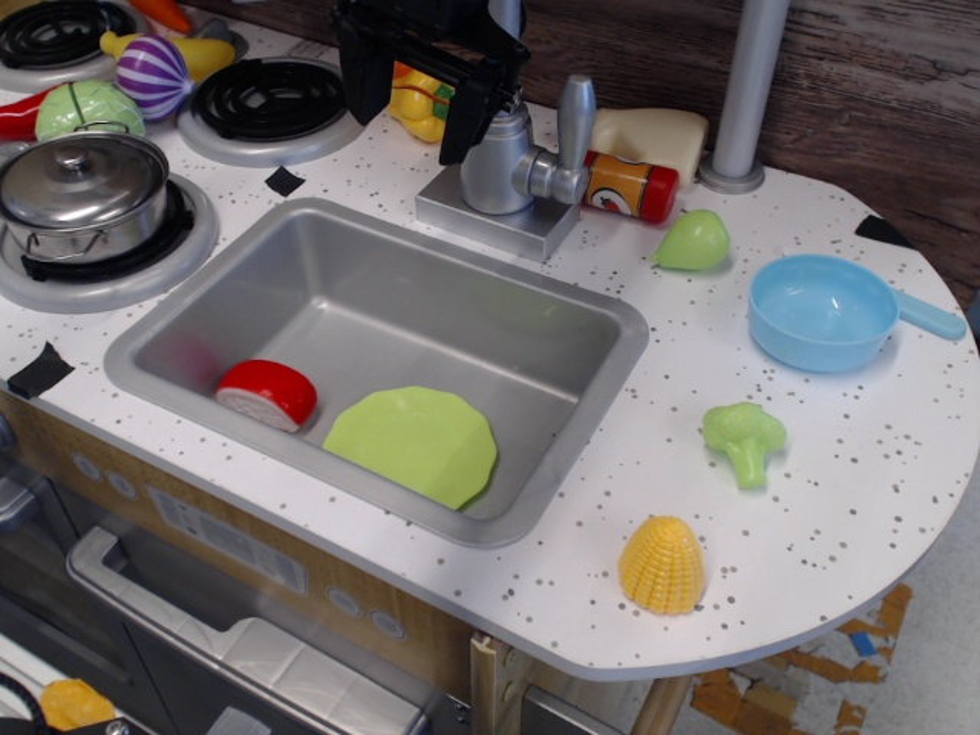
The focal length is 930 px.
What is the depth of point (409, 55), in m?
0.44
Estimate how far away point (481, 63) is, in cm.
42.7
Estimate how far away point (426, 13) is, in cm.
41.4
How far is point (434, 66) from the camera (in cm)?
43.8
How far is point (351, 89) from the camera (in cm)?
46.0
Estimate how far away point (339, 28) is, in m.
0.45
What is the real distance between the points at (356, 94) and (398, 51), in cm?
3.3
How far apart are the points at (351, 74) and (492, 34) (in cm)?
7.5
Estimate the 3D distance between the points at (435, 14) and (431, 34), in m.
0.01
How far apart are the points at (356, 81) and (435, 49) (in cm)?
4.3
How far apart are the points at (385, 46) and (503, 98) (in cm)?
6.4
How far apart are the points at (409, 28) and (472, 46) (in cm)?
3.0
